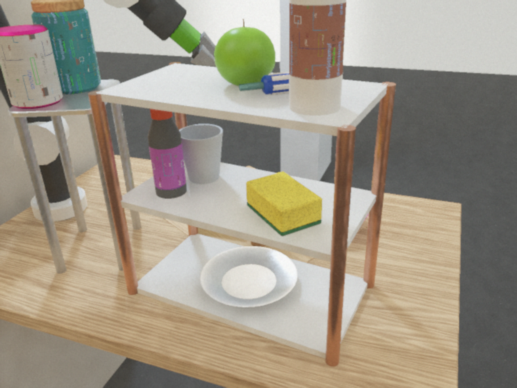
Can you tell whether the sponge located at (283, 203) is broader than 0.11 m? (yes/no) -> No
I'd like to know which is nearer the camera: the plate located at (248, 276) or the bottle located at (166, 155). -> The bottle is closer.
